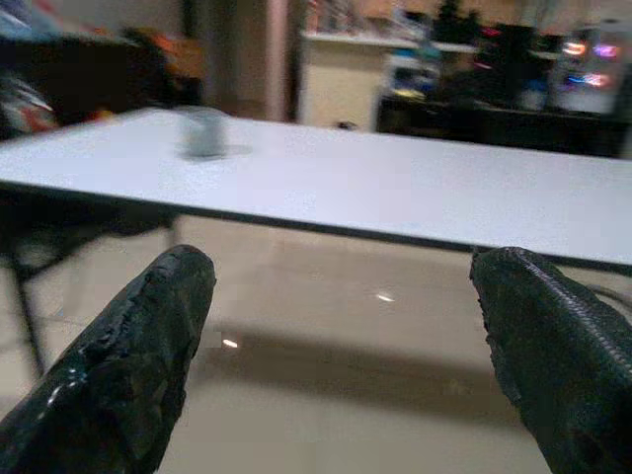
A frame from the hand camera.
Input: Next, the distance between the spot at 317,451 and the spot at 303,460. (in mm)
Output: 37mm.
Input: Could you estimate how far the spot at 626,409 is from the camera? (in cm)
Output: 5.6cm.
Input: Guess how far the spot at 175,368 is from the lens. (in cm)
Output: 7.6cm.
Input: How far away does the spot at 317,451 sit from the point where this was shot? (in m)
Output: 0.883m.
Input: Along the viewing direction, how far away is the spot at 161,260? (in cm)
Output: 8.6cm.
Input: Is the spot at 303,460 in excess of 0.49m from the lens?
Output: Yes.
